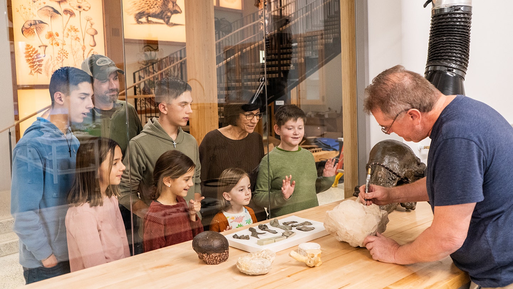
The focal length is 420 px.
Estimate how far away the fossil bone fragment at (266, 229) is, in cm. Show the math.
Edge pixels: (257, 226), (277, 232)
Physical size ≈ 11.4 cm
Size in pixels = √((277 − 257)² + (232 − 226)²) = 21 px
Distance = focal length × physical size / size in pixels = 420 × 11.4 / 21 = 228.0 cm
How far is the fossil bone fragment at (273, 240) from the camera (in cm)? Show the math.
Edge pixels: (256, 242), (286, 237)
Physical size ≈ 15.4 cm
Size in pixels = √((286 − 256)² + (242 − 237)²) = 30 px
Distance = focal length × physical size / size in pixels = 420 × 15.4 / 30 = 215.6 cm
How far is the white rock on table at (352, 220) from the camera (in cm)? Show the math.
Edge pixels: (323, 222), (388, 222)
Physical size ≈ 32.0 cm
Size in pixels = 388 − 323 = 65 px
Distance = focal length × physical size / size in pixels = 420 × 32.0 / 65 = 206.8 cm
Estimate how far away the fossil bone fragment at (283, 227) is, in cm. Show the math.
Edge pixels: (269, 221), (292, 228)
Physical size ≈ 13.4 cm
Size in pixels = √((292 − 269)² + (228 − 221)²) = 24 px
Distance = focal length × physical size / size in pixels = 420 × 13.4 / 24 = 234.5 cm
